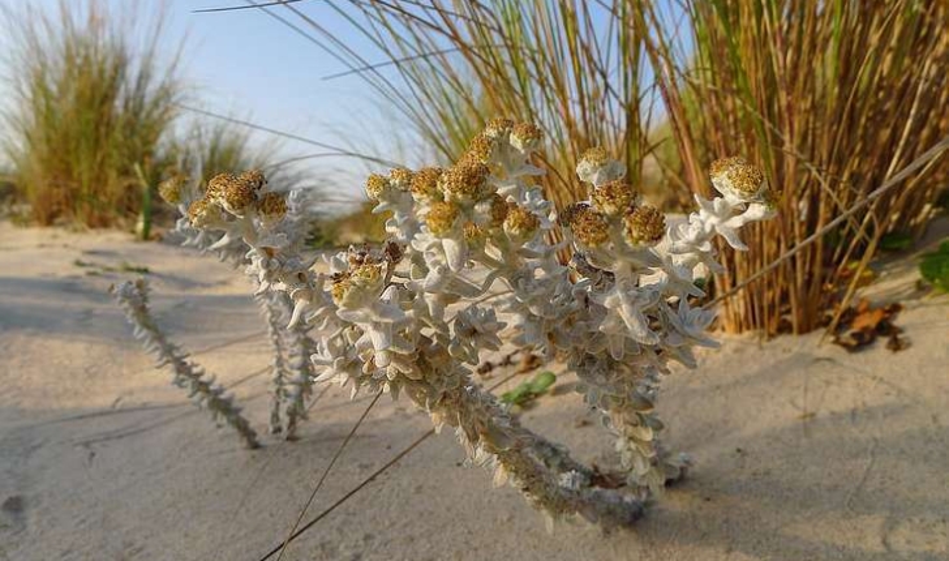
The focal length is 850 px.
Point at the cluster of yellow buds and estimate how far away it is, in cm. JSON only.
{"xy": [228, 198], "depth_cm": 16.7}
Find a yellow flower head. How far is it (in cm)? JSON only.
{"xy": [738, 179], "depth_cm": 16.1}
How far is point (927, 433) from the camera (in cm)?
25.0
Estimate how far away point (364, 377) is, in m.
0.179
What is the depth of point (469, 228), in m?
0.162
